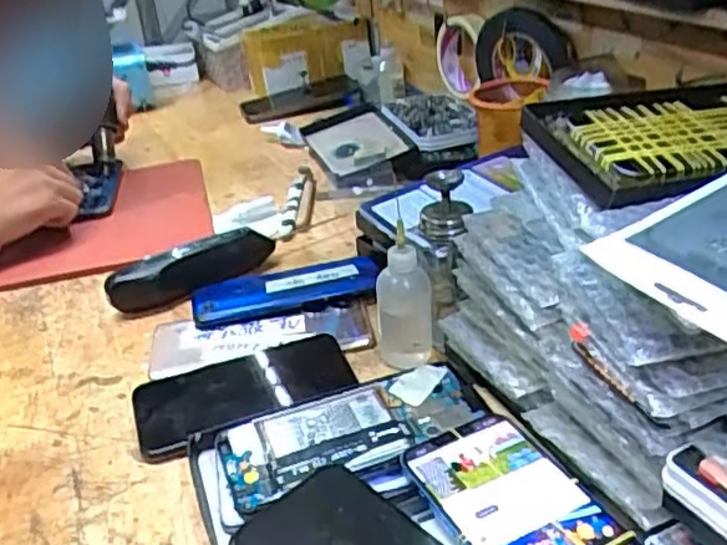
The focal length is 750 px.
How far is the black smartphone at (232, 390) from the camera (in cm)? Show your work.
Edge pixels: (135, 430), (342, 349)
Actual size across the view ≈ 14.9 cm
Size in pixels = √((342 − 135)² + (430 − 349)²) = 222 px
Distance = focal length × actual size / size in pixels = 750 × 14.9 / 222 = 50.3 cm
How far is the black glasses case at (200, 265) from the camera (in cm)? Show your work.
Edge pixels: (109, 302), (273, 238)
Actual size across the view ≈ 14.8 cm
Size in pixels = √((273 − 109)² + (302 − 238)²) = 176 px
Distance = focal length × actual size / size in pixels = 750 × 14.8 / 176 = 63.1 cm
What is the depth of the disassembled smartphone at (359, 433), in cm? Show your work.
Edge pixels: (224, 475), (464, 388)
Actual size across the view ≈ 15.4 cm
Size in pixels = √((464 − 224)² + (475 − 388)²) = 255 px
Distance = focal length × actual size / size in pixels = 750 × 15.4 / 255 = 45.3 cm
